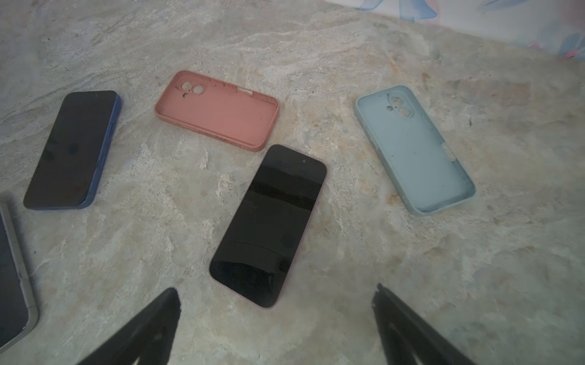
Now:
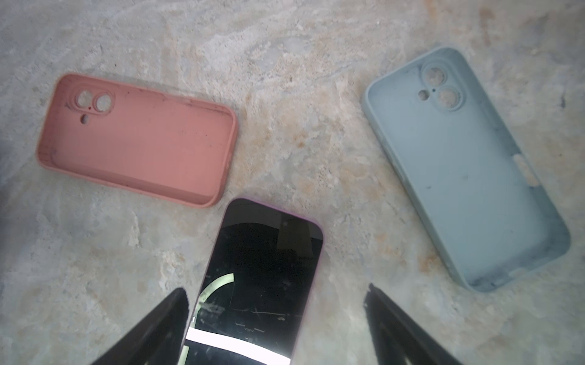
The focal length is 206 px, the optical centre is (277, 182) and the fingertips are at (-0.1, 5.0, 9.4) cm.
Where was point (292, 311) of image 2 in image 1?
[305, 208]
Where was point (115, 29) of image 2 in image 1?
[212, 55]
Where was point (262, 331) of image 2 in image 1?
[282, 221]
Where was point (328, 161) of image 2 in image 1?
[332, 136]
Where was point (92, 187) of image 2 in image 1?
[181, 132]
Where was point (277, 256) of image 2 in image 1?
[297, 179]
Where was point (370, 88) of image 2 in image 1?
[358, 99]
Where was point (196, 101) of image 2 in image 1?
[256, 93]
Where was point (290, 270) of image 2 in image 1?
[305, 186]
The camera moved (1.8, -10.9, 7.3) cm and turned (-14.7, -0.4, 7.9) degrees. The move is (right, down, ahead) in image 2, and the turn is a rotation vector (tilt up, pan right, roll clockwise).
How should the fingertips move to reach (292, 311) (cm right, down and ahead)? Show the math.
Match in image 1: (305, 208)
Lens distortion: small
Corrected for the turn = (305, 208) rotated by (14.7, 0.4, -7.9) degrees = (306, 151)
Disparity in y = 151 − 311 = -160 px
Pixels from centre = 151 − 182 = -31 px
Depth = (focal length × move down − pixels from centre × move ahead) / disparity = (206 × (-10.9) − (-31) × 7.3) / (-160) = (-2245.4 − (-226.3)) / (-160) = -2019.1 / (-160) = 12.6 cm
Right of the camera ≈ 0.9 cm
Down from the camera ≈ 7.4 cm
Offset = (right, down, depth) − fingertips = (0.9, 7.4, 12.6) − (-0.1, 5.0, 9.4) = (1.0, 2.4, 3.2) cm
Between the fingers? no
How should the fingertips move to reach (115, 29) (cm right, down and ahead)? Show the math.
Match in image 1: (212, 55)
Lens distortion: small
Corrected for the turn = (212, 55) rotated by (14.7, 0.4, -7.9) degrees = (175, -19)
Disparity in x = 175 − 115 = 60 px
Pixels from centre = 175 − 277 = -102 px
Depth = (focal length × move right − pixels from centre × move ahead) / disparity = (206 × 1.8 − (-102) × 7.3) / 60 = (370.8 − (-744.6)) / 60 = 1115.4 / 60 = 18.6 cm
Right of the camera ≈ -14.6 cm
Down from the camera ≈ -13.1 cm
Offset = (right, down, depth) − fingertips = (-14.6, -13.1, 18.6) − (-0.1, 5.0, 9.4) = (-14.5, -18.1, 9.2) cm
Between the fingers? no
